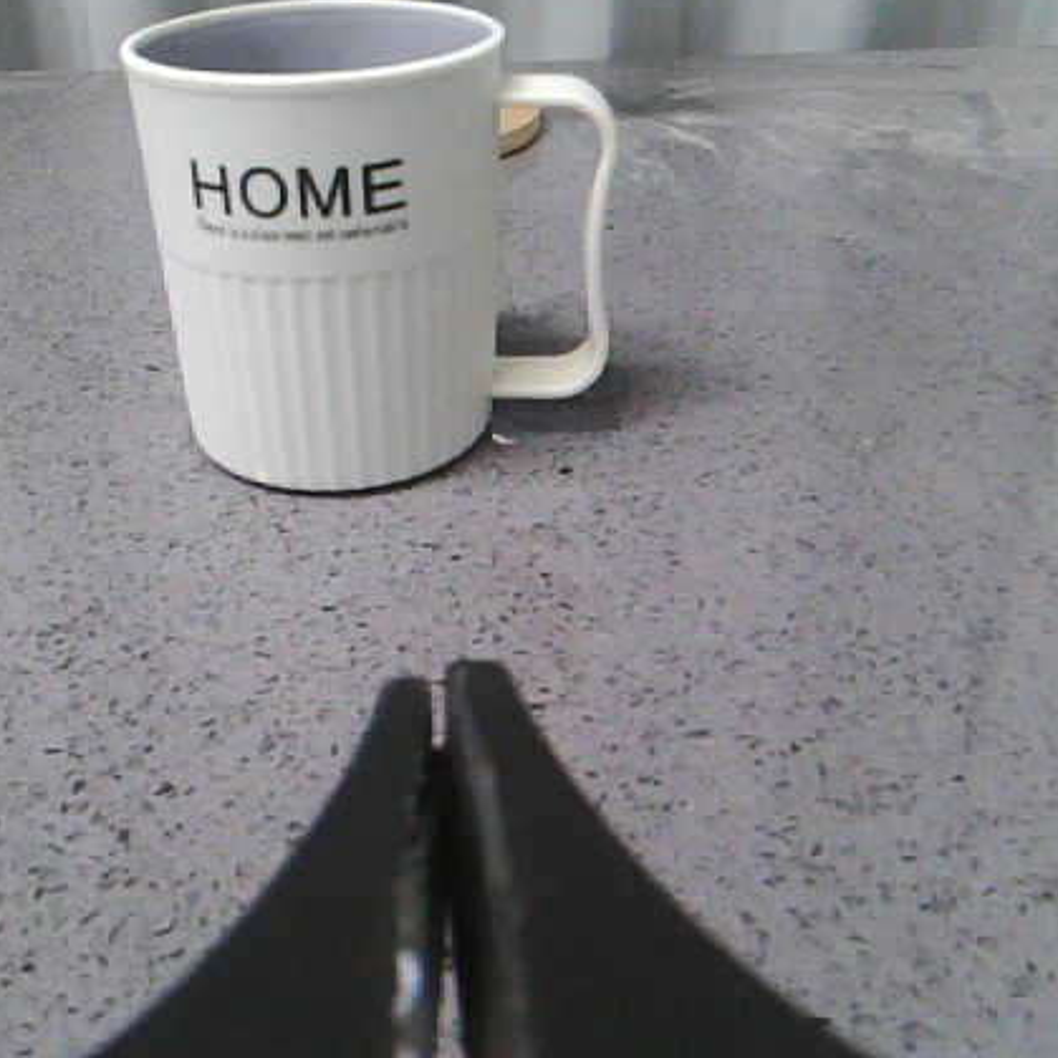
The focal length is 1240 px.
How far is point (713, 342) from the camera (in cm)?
35.5
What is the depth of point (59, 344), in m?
0.367
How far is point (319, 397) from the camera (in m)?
0.277
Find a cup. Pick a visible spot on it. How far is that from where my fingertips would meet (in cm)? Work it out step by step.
Where the fingertips would meet: at (456, 764), depth ≈ 11.7 cm
Cup: at (329, 253), depth ≈ 25.8 cm
Ahead = object depth − fingertip depth = 25.8 − 11.7 = 14.1 cm
Right of the fingertips ≈ -2.3 cm
Down from the fingertips ≈ -6.7 cm
Straight-line distance = √(ahead² + right² + down²) = √(14.1² + (-2.3)² + (-6.7)²) = 15.8 cm
